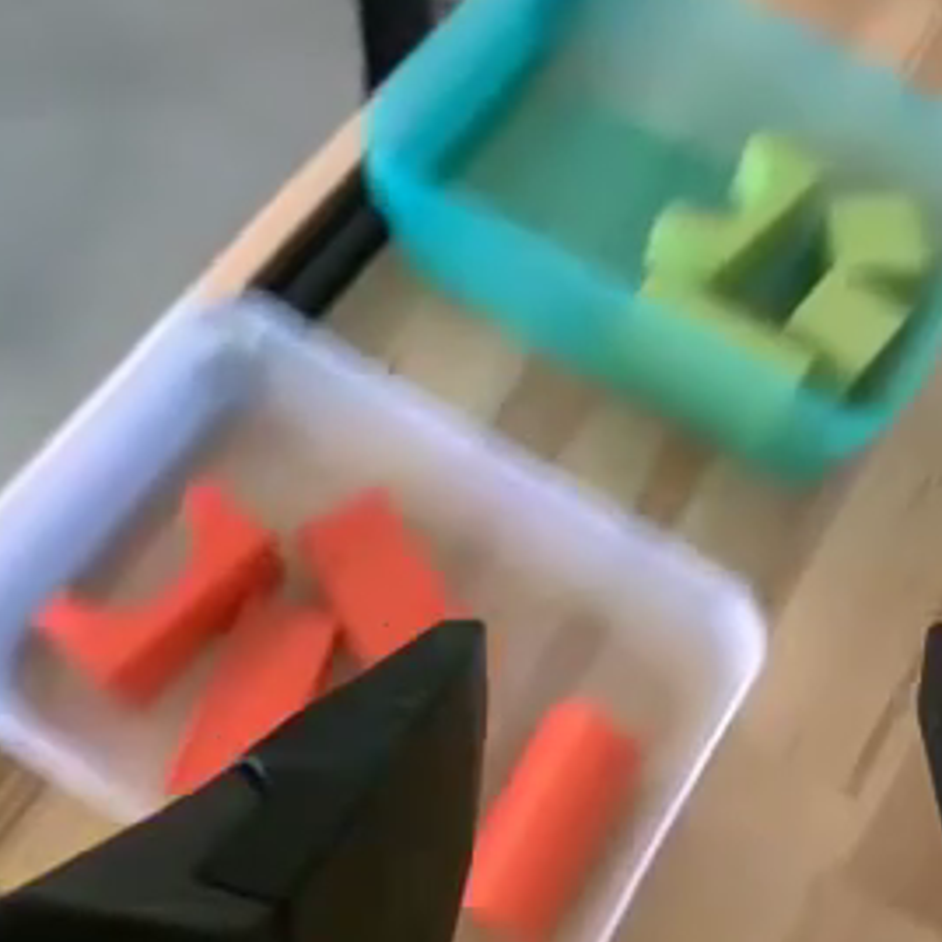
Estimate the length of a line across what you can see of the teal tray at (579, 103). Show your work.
Actual span ≈ 13.9 cm
Edge pixels: (581, 372), (768, 12)
Span in the image = √((768 − 581)² + (372 − 12)²) = 406 px
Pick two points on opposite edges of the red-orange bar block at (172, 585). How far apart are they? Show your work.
Actual span ≈ 6.1 cm
Edge pixels: (80, 670), (248, 517)
Span in the image = √((248 − 80)² + (670 − 517)²) = 227 px
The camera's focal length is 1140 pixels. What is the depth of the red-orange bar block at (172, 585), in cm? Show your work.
Distance = focal length × actual span ÷ span in the image = 1140 × 6.1 ÷ 227 = 30.6 cm
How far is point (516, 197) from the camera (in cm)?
41.4
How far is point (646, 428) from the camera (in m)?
0.384
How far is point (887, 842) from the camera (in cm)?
33.5
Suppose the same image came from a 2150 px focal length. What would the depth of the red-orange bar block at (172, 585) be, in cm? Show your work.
Distance = focal length × actual span ÷ span in the image = 2150 × 6.1 ÷ 227 = 57.8 cm
